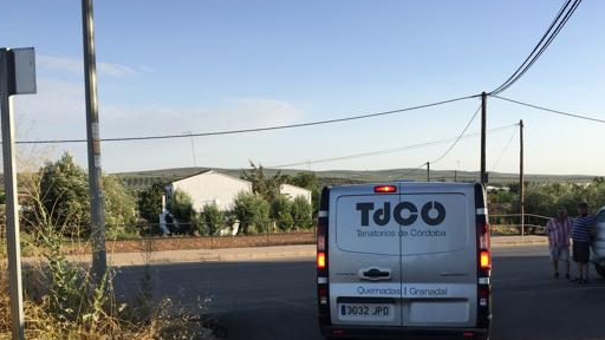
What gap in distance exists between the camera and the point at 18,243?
5904mm

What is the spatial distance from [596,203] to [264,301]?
138 ft

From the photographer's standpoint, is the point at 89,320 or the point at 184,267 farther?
the point at 184,267

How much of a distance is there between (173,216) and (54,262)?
3871 centimetres

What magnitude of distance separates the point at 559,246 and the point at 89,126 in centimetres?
1046

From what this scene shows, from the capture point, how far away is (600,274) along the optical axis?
1449cm

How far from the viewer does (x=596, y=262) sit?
1401 cm

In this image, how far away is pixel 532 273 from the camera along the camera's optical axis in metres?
15.7

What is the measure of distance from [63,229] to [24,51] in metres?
2.15

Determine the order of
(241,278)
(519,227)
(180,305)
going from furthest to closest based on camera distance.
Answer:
(519,227) → (241,278) → (180,305)

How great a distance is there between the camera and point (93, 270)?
25.3 ft

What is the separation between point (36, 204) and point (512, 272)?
12.1 meters

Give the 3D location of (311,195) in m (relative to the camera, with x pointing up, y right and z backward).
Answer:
(-2.69, 0.94, -68.80)

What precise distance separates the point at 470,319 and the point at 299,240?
23774 mm

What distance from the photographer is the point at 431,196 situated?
22.7ft

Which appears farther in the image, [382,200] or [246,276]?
[246,276]

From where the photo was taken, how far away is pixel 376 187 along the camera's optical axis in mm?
7101

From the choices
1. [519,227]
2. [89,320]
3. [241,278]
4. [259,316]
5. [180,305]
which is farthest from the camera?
[519,227]

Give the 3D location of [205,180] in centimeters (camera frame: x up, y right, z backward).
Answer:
(-94, -903, -6061)

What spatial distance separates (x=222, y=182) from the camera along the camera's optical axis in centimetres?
6169

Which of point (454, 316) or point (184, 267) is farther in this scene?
point (184, 267)

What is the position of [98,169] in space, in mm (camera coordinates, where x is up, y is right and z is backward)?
(7, -2737, -8820)

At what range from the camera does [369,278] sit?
6.97 metres
